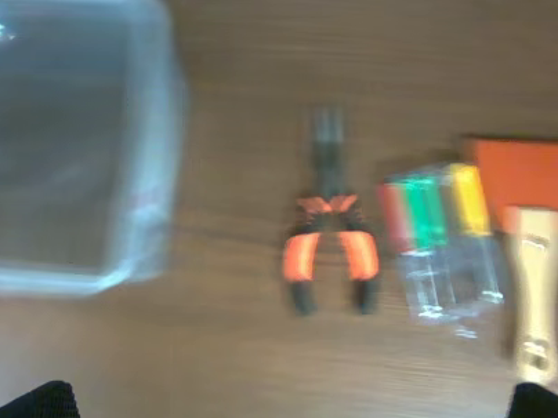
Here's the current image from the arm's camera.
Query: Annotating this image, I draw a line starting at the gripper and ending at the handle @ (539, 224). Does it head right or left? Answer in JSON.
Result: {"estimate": "right"}
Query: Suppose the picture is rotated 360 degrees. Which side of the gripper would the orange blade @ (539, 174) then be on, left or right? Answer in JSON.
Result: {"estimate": "right"}
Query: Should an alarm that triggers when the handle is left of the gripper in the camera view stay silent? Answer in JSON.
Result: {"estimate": "yes"}
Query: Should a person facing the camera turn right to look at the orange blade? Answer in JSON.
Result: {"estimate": "no"}
